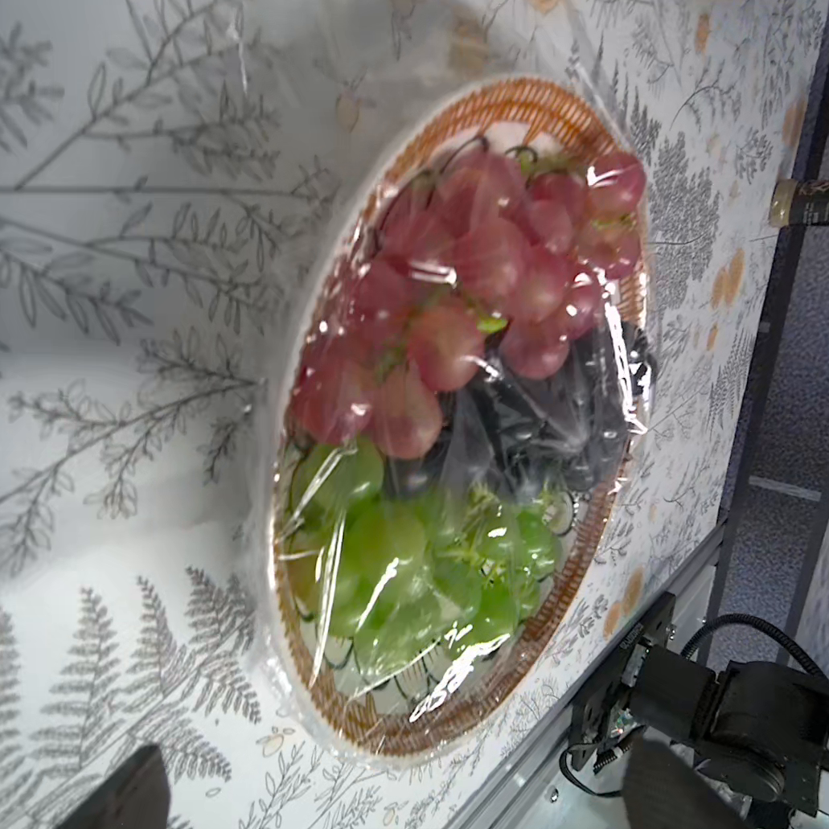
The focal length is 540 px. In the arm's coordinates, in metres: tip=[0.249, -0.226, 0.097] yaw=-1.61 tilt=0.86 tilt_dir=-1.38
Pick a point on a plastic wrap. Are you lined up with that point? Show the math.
Plastic wrap: pixel (463, 375)
Spot straight below the gripper: (178, 602)
Gap right in the picture: about 0.055 m
Gap up in the picture: about 0.055 m
Picture right, in the arm's axes = (cos(yaw), sin(yaw)) = (cos(-1.61), sin(-1.61)) = (-0.039, -0.999)
Picture up, in the arm's axes = (-sin(yaw), cos(yaw)) = (0.999, -0.039)
Move = gap right * picture right + gap up * picture up = 0.055 * (-0.039, -0.999) + 0.055 * (0.999, -0.039) = (0.053, -0.057) m
Goal = tip + move = (0.249, -0.226) + (0.053, -0.057) = (0.302, -0.283) m
Distance to move = sqrt(0.053^2 + (-0.057)^2) = 0.078 m
Lined up (within 0.02 m)? 0.078 >= 0.02, so no
